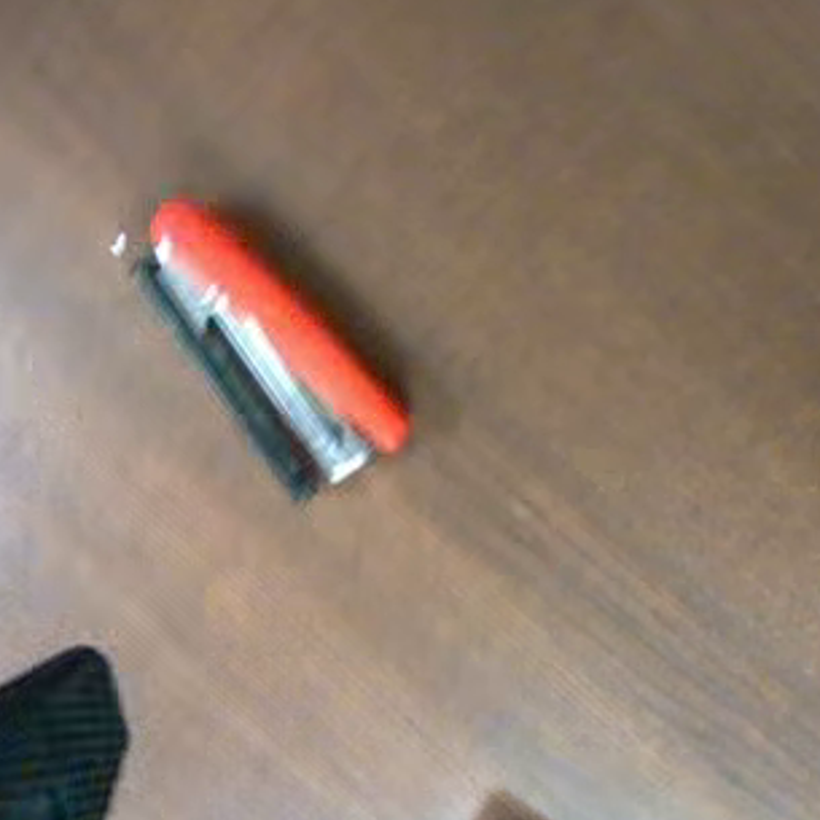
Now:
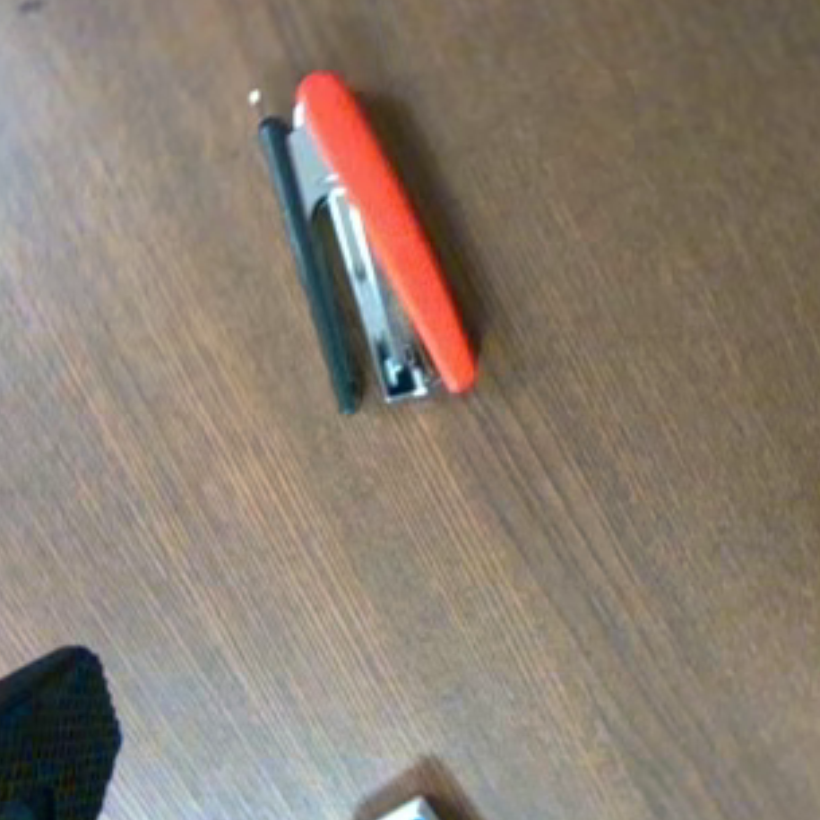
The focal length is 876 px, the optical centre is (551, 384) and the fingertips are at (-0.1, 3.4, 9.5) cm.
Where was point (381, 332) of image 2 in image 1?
[308, 417]
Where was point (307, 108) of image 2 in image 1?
[170, 237]
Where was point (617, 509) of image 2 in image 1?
[589, 504]
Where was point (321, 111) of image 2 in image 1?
[183, 235]
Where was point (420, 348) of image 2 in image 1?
[350, 419]
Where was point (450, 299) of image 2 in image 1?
[362, 368]
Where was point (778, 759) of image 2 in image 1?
out of view
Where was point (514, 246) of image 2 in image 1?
[406, 294]
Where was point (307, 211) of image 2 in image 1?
[199, 331]
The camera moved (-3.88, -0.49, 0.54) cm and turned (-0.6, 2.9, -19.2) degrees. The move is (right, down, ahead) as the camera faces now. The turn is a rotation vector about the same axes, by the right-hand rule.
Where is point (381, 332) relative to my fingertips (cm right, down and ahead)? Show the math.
Match in image 1: (308, 417)
Lens distortion: small
With the camera's turn undone = (308, 417) rotated by (0.6, -2.9, 19.2) degrees = (265, 318)
Shift in x = 265 - 381 = -116 px
Pixels from centre = 265 - 551 = -286 px
Depth = (focal length * move right - pixels from centre * move ahead) / shift = (876 * (-3.88) - (-286) * 0.54) / (-116) = (-3398.88 - (-154.44)) / (-116) = -3244.44 / (-116) = 28.0 cm
Right of the camera = (x - centre x) * depth / focal length = (381 - 551) * 28.0 / 876 = -5.4 cm
Down from the camera = (y - centre y) * depth / focal length = (332 - 384) * 28.0 / 876 = -1.7 cm
Offset = (right, down, depth) - fingertips = (-5.4, -1.7, 28.0) - (-0.1, 3.4, 9.5) = (-5.3, -5.1, 18.5) cm
Would closing now pinch that exact spot? no
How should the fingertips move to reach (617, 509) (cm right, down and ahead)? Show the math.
Match in image 1: (589, 504)
Lens distortion: small
With the camera's turn undone = (589, 504) rotated by (0.6, -2.9, 19.2) degrees = (505, 493)
Shift in x = 505 - 617 = -112 px
Pixels from centre = 505 - 551 = -46 px
Depth = (focal length * move right - pixels from centre * move ahead) / shift = (876 * (-3.88) - (-46) * 0.54) / (-112) = (-3398.88 - (-24.84)) / (-112) = -3374.04 / (-112) = 30.1 cm
Right of the camera = (x - centre x) * depth / focal length = (617 - 551) * 30.1 / 876 = 2.3 cm
Down from the camera = (y - centre y) * depth / focal length = (509 - 384) * 30.1 / 876 = 4.3 cm
Offset = (right, down, depth) - fingertips = (2.3, 4.3, 30.1) - (-0.1, 3.4, 9.5) = (2.4, 0.9, 20.6) cm
Would closing now pinch that exact spot? no
